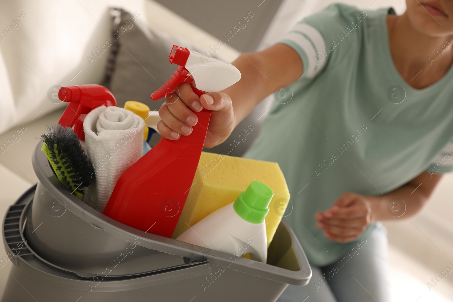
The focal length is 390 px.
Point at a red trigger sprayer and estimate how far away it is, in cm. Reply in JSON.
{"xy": [169, 158], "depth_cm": 50.5}
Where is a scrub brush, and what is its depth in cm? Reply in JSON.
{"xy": [68, 159], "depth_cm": 49.2}
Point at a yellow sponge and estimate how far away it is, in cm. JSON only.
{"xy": [230, 186], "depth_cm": 58.6}
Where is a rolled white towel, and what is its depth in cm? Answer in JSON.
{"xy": [110, 149], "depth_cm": 49.0}
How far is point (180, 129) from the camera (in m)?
0.50
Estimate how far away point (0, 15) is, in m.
0.87
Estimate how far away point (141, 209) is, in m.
0.51
